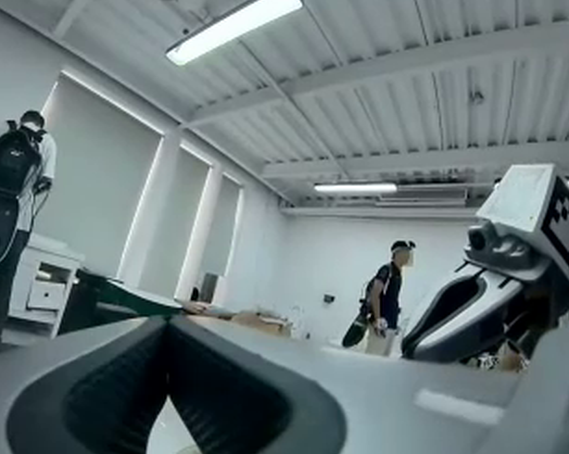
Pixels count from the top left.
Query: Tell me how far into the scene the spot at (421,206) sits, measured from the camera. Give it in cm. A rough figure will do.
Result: 449 cm
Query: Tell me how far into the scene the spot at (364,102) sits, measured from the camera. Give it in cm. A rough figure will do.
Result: 284 cm
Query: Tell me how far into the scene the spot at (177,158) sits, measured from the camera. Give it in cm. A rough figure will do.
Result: 337 cm
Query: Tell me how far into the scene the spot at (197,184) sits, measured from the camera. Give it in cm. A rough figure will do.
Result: 387 cm
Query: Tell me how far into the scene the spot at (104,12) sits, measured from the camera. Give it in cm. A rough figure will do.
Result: 164 cm
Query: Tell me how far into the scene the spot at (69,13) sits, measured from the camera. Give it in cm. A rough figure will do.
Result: 141 cm
